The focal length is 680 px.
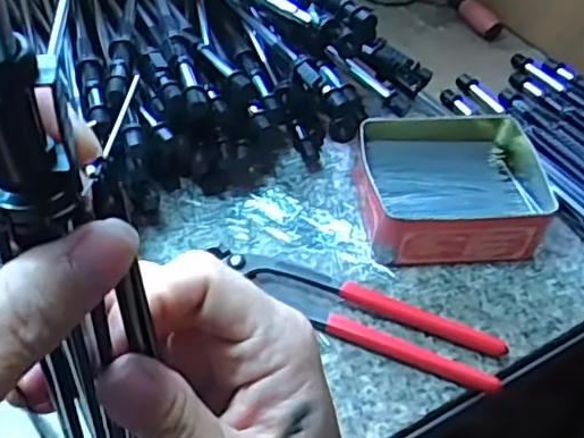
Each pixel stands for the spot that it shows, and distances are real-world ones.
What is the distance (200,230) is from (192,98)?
9.9 cm

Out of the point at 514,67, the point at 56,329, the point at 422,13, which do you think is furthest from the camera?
the point at 422,13

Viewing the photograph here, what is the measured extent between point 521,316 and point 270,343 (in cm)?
29.8

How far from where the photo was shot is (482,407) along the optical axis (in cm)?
103.9

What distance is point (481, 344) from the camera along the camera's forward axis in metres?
0.431

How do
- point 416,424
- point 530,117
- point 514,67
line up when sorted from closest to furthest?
point 416,424
point 530,117
point 514,67

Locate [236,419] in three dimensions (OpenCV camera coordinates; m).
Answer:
(-0.017, 0.061, 0.208)

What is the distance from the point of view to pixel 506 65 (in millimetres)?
680

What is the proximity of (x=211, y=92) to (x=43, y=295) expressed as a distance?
37.2 centimetres

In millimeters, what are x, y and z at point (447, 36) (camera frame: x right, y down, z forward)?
(161, -189, 720)

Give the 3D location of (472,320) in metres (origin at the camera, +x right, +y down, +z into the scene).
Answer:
(0.116, 0.065, 0.447)

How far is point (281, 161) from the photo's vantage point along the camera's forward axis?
53.5 cm

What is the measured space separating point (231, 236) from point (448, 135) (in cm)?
18.0

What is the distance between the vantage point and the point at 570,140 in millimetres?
581

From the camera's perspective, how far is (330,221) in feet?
1.627

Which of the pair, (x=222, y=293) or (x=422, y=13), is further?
(x=422, y=13)

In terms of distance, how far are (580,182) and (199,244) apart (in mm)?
298

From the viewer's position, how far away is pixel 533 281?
1.558ft

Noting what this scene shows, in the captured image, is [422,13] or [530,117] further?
[422,13]

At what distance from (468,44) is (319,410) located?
22.83 inches

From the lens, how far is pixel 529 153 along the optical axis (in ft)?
1.638

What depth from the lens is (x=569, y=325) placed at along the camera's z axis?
1.484ft

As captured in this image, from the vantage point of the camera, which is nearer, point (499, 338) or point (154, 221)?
point (499, 338)
